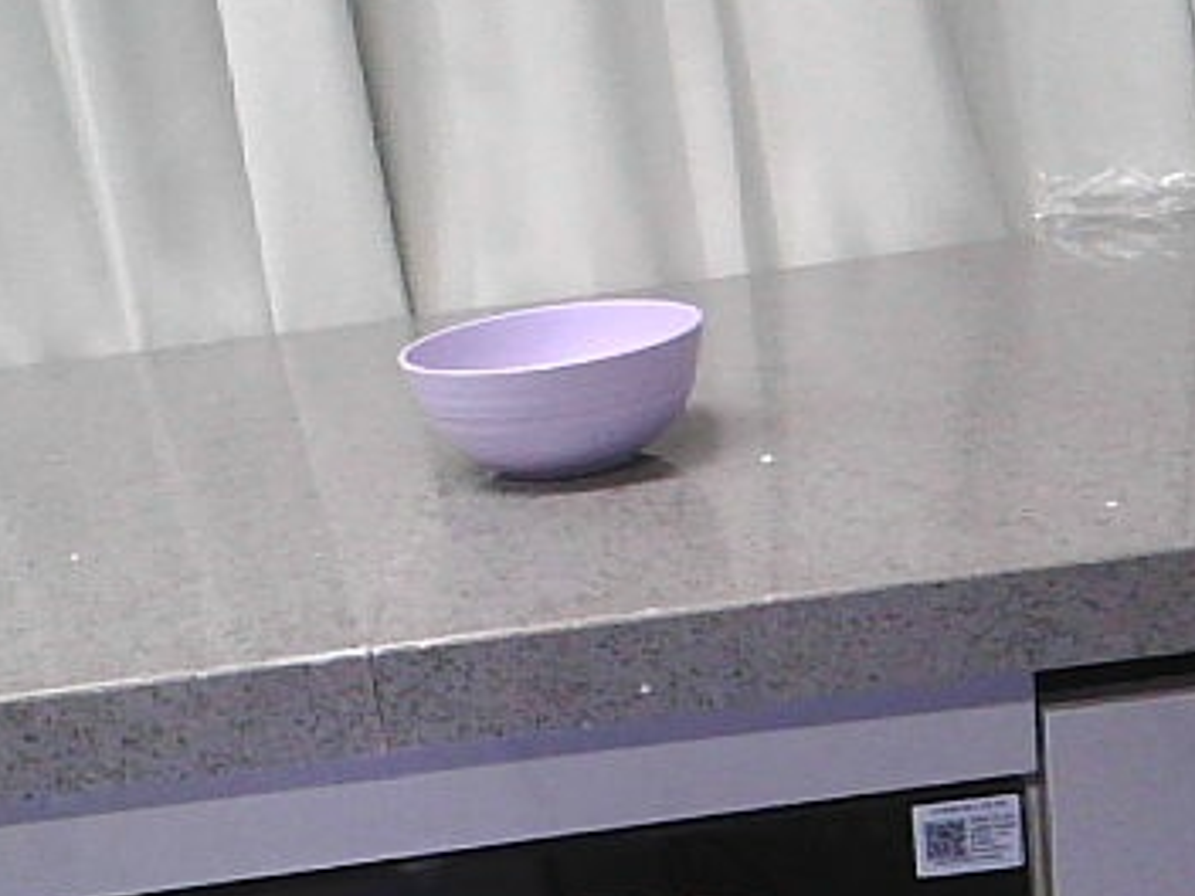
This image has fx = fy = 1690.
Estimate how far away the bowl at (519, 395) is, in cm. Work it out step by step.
Real size: about 11.6 cm
Endpoints: (421, 409), (694, 373)
Size in the image = sqrt((694 - 421)^2 + (409 - 373)^2) = 275 px
Distance from the camera = focal length * real size / size in the image = 1690 * 11.6 / 275 = 71.3 cm
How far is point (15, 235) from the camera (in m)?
1.16
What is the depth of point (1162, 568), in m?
0.57
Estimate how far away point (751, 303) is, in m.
1.06
